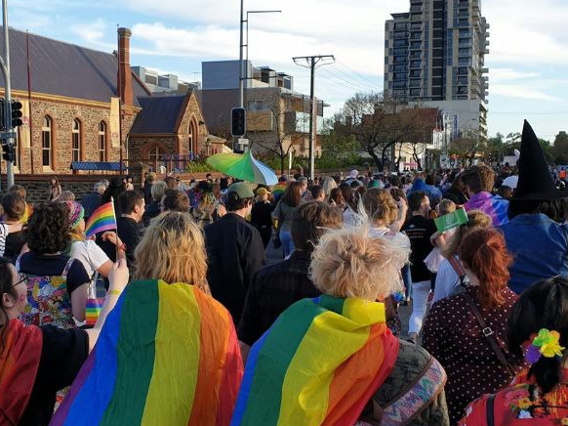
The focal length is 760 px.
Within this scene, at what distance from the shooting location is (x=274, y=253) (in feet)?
56.5

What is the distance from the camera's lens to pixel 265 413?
8.60 feet

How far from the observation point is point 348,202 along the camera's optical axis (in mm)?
12291

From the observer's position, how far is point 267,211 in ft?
42.3

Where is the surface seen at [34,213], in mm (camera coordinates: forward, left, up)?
(4753, 1595, -3)

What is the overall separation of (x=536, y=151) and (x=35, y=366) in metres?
3.73

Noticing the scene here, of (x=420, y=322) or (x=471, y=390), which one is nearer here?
(x=471, y=390)

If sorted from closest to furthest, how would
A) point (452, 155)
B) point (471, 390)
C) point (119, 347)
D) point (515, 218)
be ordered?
point (119, 347)
point (471, 390)
point (515, 218)
point (452, 155)

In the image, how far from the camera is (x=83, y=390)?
2.95 meters

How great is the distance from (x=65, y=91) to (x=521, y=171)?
48466 millimetres

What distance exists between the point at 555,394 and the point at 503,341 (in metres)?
1.20

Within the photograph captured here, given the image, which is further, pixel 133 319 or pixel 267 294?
pixel 267 294

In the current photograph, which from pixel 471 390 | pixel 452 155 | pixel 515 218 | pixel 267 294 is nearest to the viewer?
pixel 471 390

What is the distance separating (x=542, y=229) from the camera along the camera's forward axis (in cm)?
496

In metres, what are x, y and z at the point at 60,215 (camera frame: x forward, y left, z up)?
(4.74, 1.42, -0.02)

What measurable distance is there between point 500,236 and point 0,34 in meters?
48.8

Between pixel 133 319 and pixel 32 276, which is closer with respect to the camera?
pixel 133 319

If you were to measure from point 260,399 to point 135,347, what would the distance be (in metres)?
0.61

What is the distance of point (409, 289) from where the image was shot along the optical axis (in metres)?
9.75

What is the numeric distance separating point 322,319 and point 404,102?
5947 centimetres

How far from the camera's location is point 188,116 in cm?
5671

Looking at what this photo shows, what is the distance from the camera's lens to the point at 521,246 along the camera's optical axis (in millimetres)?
4935

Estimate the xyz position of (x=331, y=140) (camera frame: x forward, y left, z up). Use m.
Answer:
(56.66, -3.47, 5.39)
